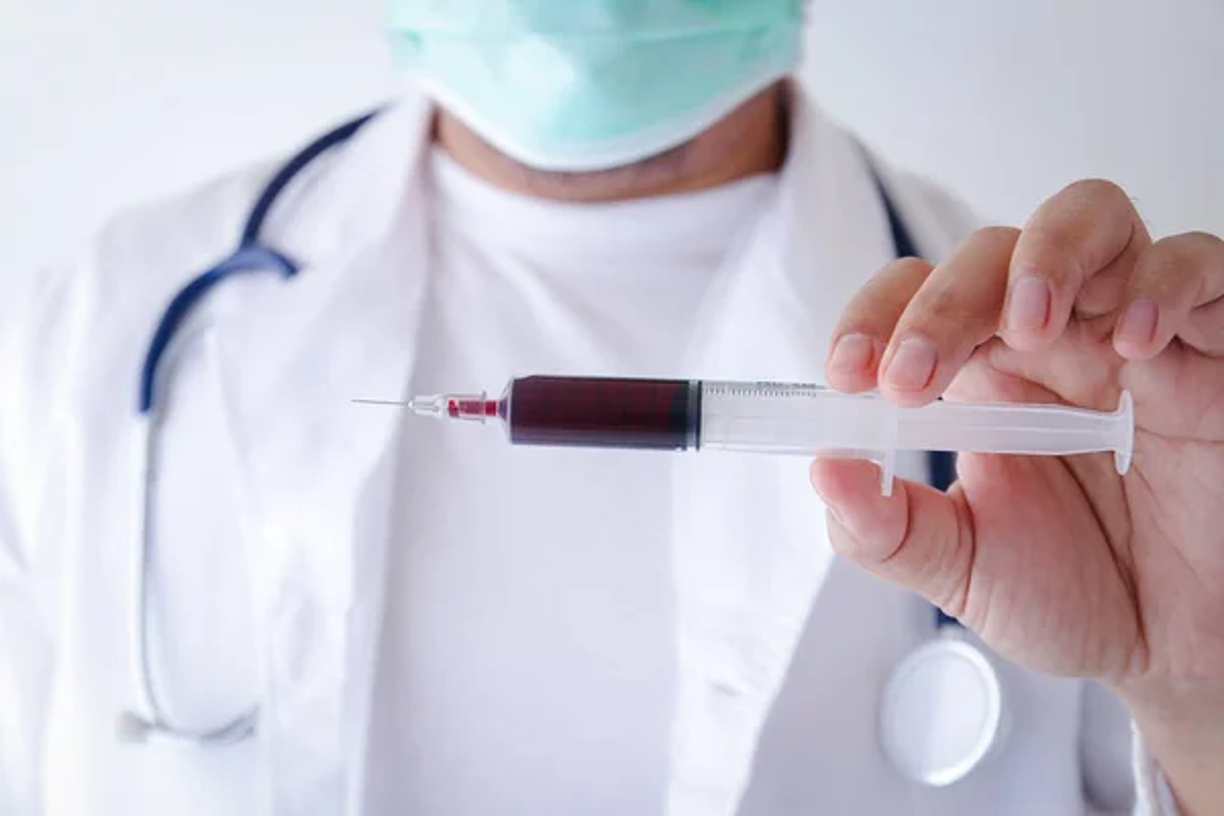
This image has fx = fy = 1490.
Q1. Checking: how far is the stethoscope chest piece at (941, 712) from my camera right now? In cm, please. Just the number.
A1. 45.1

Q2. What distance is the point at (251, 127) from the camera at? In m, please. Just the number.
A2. 0.628

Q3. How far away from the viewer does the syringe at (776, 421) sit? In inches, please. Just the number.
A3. 14.7

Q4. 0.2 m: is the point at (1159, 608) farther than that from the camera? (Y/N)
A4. Y.

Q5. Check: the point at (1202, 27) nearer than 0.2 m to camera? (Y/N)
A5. N.

